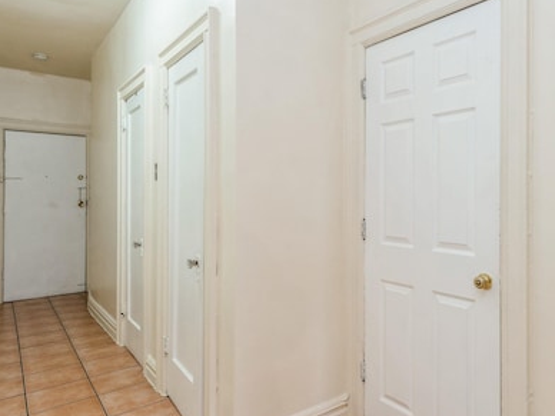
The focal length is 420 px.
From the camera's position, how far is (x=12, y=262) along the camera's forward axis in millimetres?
5299

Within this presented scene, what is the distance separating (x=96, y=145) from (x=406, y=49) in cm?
357

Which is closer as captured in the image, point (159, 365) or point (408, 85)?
point (408, 85)

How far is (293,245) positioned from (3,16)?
11.5ft

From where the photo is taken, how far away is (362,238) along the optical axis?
2.12 metres

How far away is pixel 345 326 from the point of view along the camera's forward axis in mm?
2198

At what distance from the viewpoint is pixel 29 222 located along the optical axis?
211 inches

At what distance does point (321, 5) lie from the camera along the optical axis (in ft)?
6.93

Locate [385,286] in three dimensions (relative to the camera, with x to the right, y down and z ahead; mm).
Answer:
(543, 391, 2010)

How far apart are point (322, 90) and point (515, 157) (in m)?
1.05

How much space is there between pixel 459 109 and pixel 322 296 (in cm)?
113

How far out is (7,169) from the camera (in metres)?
5.26

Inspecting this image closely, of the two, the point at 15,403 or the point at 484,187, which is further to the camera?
the point at 15,403

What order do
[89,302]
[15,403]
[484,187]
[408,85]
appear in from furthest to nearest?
[89,302] → [15,403] → [408,85] → [484,187]

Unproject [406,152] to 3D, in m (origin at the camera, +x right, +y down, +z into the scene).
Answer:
(0.61, -0.26, 1.87)

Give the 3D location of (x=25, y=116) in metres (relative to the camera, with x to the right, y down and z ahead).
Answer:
(-2.86, -1.06, 5.32)

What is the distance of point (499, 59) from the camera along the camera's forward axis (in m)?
1.46

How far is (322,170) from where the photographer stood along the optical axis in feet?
7.00

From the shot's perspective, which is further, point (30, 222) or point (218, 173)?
point (30, 222)

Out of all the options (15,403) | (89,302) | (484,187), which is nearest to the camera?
(484,187)

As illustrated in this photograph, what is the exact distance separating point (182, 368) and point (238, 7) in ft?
6.22

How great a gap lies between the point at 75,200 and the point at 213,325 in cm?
415

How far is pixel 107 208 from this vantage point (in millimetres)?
4041
